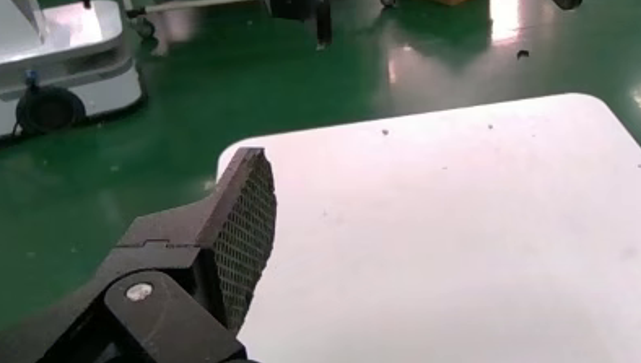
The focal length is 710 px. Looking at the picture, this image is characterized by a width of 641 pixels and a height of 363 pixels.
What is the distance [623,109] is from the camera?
213.9cm

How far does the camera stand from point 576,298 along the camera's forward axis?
73.5cm

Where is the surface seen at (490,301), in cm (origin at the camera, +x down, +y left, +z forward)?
(13.0, -18.3, 75.3)

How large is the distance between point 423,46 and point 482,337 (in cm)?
205.8

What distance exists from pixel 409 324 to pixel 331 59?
200.0cm

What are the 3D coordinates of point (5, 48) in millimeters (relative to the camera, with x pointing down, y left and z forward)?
(-411, 936, 2327)

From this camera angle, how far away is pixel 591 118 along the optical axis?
39.28 inches

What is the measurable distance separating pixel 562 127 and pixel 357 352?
0.474 metres

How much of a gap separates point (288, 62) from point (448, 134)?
1.708 meters

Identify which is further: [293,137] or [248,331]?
[293,137]

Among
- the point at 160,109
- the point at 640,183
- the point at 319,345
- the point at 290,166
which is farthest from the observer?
the point at 160,109

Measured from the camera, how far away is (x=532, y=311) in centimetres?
73.2

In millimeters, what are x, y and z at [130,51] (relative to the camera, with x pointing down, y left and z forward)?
(-434, 611, 2466)

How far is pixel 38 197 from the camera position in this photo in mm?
2178

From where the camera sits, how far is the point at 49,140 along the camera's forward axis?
7.945ft

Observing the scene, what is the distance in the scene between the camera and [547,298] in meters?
0.742

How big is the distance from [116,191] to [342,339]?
1538mm

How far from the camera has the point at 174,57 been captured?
109.98 inches

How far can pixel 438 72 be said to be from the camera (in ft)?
8.101

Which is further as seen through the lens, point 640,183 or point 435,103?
point 435,103

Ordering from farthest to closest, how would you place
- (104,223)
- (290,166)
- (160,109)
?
(160,109), (104,223), (290,166)

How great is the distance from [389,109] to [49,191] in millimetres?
1023

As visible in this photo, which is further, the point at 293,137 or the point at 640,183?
the point at 293,137
